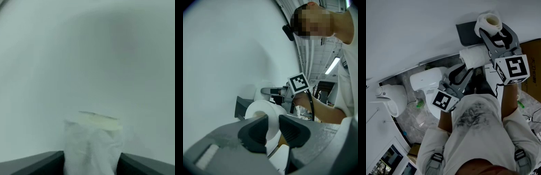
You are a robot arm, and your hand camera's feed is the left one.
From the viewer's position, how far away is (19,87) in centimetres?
24.3

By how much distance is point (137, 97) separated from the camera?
0.118 m

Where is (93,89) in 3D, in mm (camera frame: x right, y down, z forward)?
(8, 3, 146)

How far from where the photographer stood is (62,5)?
24.1 centimetres

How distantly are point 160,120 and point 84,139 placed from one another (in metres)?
0.089

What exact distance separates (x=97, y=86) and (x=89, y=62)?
41 millimetres

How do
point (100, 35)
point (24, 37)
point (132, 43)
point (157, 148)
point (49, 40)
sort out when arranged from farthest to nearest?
1. point (24, 37)
2. point (49, 40)
3. point (100, 35)
4. point (132, 43)
5. point (157, 148)

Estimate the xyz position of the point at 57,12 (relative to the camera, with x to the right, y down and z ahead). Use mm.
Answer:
(-76, -194, 241)

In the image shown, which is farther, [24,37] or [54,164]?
[24,37]

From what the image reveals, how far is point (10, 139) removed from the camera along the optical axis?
0.228 m

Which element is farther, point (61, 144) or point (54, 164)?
point (61, 144)

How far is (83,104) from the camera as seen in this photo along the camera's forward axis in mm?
148

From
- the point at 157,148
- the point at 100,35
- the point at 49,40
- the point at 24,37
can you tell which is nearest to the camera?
the point at 157,148

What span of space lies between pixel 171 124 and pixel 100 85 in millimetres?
100

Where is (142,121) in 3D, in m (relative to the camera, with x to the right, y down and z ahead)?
(0.064, 0.038, 0.109)

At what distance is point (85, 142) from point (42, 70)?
0.179 meters

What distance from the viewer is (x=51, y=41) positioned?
218 mm

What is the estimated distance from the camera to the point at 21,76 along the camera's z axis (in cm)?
24.8

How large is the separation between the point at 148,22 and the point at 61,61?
153mm

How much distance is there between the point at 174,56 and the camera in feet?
0.350

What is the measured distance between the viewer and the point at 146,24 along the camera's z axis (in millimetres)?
132

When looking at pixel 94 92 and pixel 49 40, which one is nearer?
pixel 94 92

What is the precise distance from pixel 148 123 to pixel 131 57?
0.085 meters
